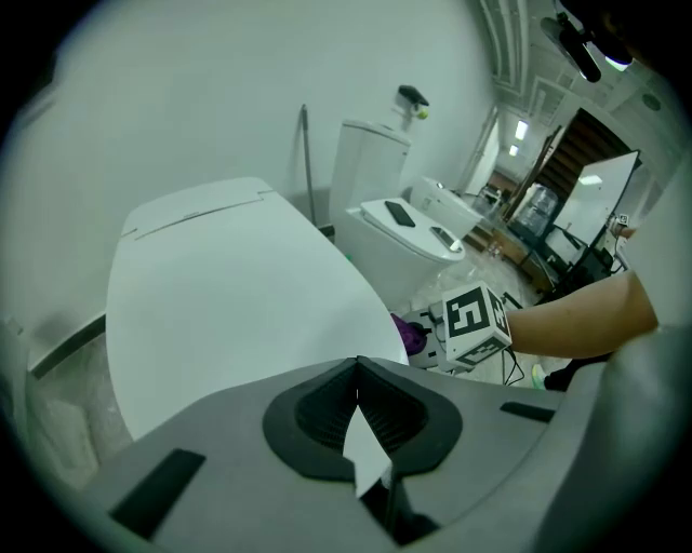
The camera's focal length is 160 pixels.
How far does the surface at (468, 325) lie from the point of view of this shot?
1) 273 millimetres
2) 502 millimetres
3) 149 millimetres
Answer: 3
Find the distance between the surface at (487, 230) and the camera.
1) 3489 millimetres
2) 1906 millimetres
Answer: 2
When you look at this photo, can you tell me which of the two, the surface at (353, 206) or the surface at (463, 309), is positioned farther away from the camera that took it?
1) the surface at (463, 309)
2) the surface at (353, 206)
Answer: 2
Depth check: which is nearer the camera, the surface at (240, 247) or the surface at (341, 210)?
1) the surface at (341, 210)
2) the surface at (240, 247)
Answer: 2
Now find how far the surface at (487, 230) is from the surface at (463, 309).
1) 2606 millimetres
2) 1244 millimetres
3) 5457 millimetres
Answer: 1
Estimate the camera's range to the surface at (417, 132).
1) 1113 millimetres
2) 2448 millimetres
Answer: 1
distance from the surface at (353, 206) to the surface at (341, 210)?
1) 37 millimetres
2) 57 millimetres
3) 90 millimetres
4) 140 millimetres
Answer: 2
